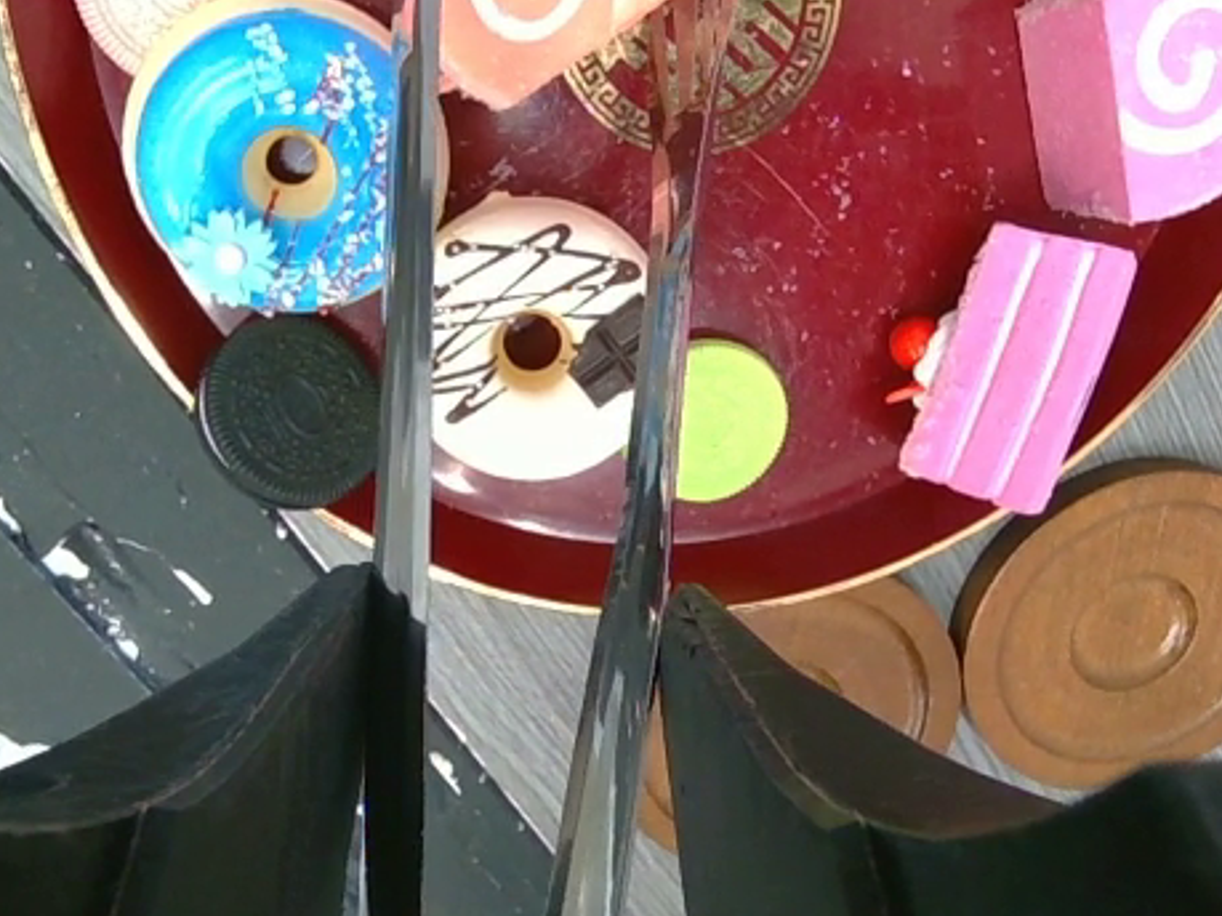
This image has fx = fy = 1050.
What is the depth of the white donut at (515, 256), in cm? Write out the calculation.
Physical size ≈ 6.6 cm
Opposite edges: (522, 481), (546, 197)
Apparent size = √((546 - 522)² + (481 - 197)²) = 285 px
Distance from the camera = focal length · physical size / apparent size = 1050 · 6.6 / 285 = 24.3 cm
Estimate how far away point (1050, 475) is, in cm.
24.9
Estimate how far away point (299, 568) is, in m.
0.288
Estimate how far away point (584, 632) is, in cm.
30.4
